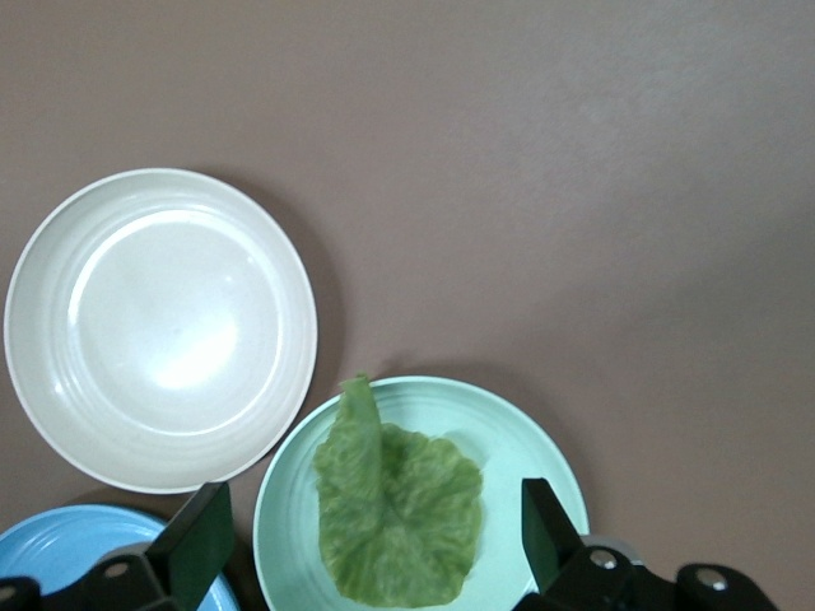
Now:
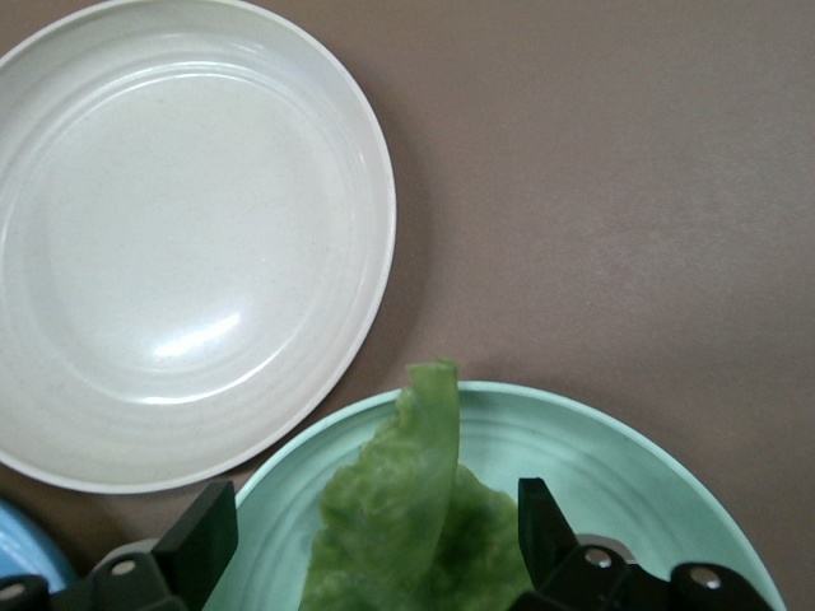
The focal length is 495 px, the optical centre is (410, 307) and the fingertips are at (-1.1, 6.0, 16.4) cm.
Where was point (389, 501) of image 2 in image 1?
[350, 455]
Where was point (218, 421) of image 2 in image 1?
[242, 433]
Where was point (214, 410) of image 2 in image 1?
[237, 427]
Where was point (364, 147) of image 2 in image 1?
[279, 243]
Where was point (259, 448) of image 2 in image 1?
[272, 443]
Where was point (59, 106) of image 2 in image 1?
[71, 257]
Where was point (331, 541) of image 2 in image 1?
[325, 483]
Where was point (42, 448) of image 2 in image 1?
[144, 475]
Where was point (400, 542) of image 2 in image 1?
[361, 475]
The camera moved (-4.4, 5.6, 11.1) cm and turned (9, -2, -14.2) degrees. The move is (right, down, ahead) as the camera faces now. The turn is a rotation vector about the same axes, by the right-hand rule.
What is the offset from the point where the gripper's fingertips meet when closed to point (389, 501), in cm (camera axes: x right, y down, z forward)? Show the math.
Match in image 1: (350, 455)
Lens distortion: small
Without the rotation = (350, 455) rotated by (-9, 2, 14.2) degrees = (318, 524)
Parallax in x = 318 - 389 = -71 px
Pixels from centre = 318 - 410 = -92 px
Depth = (focal length * move right - pixels from centre * move ahead) / parallax = (495 * (-4.4) - (-92) * 11.1) / (-71) = (-2178 - (-1021.2)) / (-71) = -1156.8 / (-71) = 16.3 cm
Right of the camera = (x - centre x) * depth / focal length = (389 - 410) * 16.3 / 495 = -0.7 cm
Down from the camera = (y - centre y) * depth / focal length = (501 - 307) * 16.3 / 495 = 6.4 cm
Offset = (right, down, depth) - fingertips = (-0.7, 6.4, 16.3) - (-1.1, 6.0, 16.4) = (0.4, 0.4, -0.1) cm
Between the fingers? yes
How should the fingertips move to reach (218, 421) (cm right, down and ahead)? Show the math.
Match in image 1: (242, 433)
Lens distortion: small
Without the rotation = (242, 433) rotated by (-9, 2, 14.2) degrees = (217, 471)
Parallax in y = 471 - 421 = 50 px
Pixels from centre = 471 - 307 = 164 px
Depth = (focal length * move down - pixels from centre * move ahead) / parallax = (495 * 5.6 - 164 * 11.1) / 50 = (2772 - 1820.4) / 50 = 951.6 / 50 = 19.0 cm
Right of the camera = (x - centre x) * depth / focal length = (218 - 410) * 19.0 / 495 = -7.4 cm
Down from the camera = (y - centre y) * depth / focal length = (421 - 307) * 19.0 / 495 = 4.4 cm
Offset = (right, down, depth) - fingertips = (-7.4, 4.4, 19.0) - (-1.1, 6.0, 16.4) = (-6.3, -1.6, 2.6) cm
Between the fingers? no
